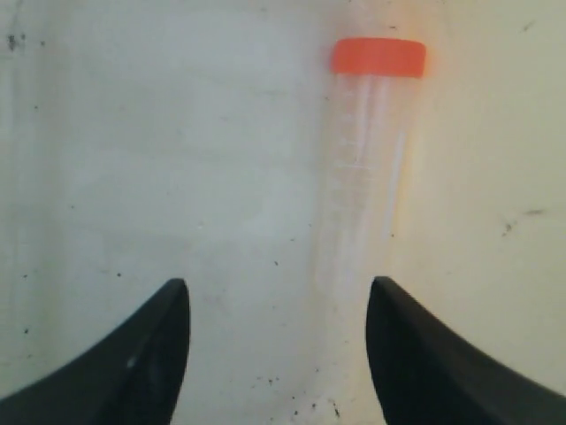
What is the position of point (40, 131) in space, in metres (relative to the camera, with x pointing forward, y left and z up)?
(0.153, 0.084, 0.022)

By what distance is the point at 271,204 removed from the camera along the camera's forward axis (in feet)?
0.60

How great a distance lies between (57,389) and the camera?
6.7 cm

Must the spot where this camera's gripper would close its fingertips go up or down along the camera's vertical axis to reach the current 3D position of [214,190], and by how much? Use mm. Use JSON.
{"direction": "up", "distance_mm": 33}

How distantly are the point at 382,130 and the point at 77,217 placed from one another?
12.4cm

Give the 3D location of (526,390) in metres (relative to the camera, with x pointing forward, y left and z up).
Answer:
(0.069, -0.039, -0.031)

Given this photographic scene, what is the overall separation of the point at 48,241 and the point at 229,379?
3.77 inches

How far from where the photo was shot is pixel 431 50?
16.9 cm

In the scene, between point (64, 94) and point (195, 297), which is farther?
point (195, 297)

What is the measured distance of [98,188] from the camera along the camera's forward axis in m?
0.16

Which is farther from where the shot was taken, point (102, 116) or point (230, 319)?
point (230, 319)

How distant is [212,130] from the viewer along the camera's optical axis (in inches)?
6.70

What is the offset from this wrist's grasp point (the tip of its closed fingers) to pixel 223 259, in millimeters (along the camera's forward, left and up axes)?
(62, 24, 5)

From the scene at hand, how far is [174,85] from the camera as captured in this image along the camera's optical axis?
163mm

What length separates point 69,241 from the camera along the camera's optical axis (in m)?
0.16

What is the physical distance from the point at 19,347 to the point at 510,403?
0.557 feet

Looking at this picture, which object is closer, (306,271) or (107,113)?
(107,113)

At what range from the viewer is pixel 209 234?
17.8 centimetres

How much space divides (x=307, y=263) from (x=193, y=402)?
78mm

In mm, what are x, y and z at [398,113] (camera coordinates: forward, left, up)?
(180, -48, 33)

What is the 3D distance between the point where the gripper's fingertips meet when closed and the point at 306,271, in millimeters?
75

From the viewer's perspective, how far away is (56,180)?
0.518 ft

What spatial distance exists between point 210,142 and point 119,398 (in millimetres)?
116

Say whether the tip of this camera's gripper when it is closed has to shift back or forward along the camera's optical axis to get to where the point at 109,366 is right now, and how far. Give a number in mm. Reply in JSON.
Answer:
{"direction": "back", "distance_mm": 46}

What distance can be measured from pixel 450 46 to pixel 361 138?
4.7 centimetres
